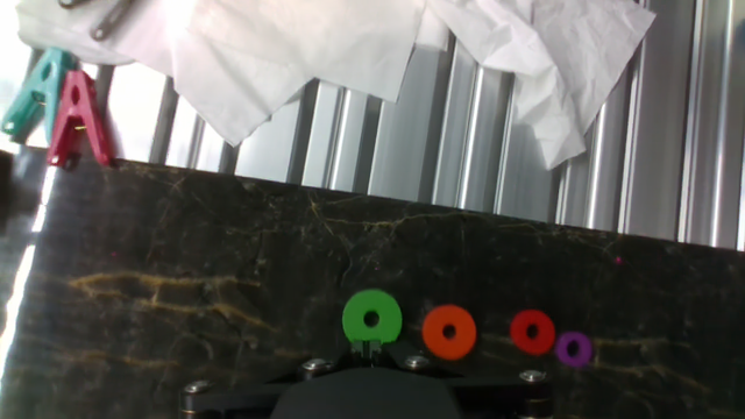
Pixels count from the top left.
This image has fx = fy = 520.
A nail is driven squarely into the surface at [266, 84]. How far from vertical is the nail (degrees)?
4
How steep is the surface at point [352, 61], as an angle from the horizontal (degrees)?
4
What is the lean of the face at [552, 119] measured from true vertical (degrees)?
25
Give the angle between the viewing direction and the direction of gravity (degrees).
8
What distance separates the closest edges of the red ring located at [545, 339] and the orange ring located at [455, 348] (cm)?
2.1
